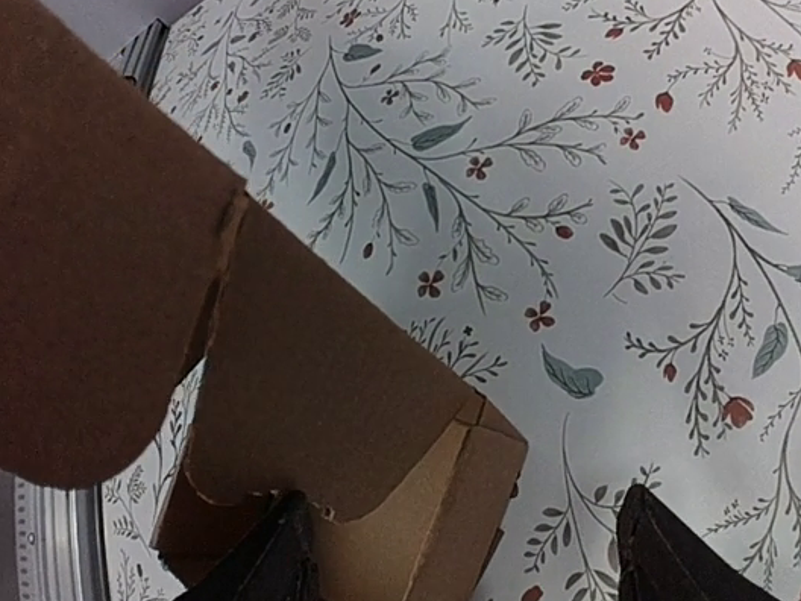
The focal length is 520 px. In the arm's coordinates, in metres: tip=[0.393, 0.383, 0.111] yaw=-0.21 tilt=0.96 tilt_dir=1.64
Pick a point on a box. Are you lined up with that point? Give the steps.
Box: pixel (73, 302)
Where the gripper would land if lowered vertically: (560, 502)
Offset right in the image ≈ -0.016 m
Offset up in the image ≈ 0.020 m
Image right, in the arm's axes = (cos(yaw), sin(yaw)) = (cos(-0.21), sin(-0.21)) = (0.978, -0.208)
Image up, in the arm's axes = (-sin(yaw), cos(yaw)) = (0.208, 0.978)
Move = offset right × image right + offset up × image up = -0.016 × (0.978, -0.208) + 0.020 × (0.208, 0.978) = (-0.011, 0.023) m
New position = tip + move = (0.393, 0.383) + (-0.011, 0.023) = (0.382, 0.406) m
Distance to move = √((-0.011)² + 0.023²) = 0.025 m
Lined up (within 0.02 m)? 0.025 ≥ 0.02, so no
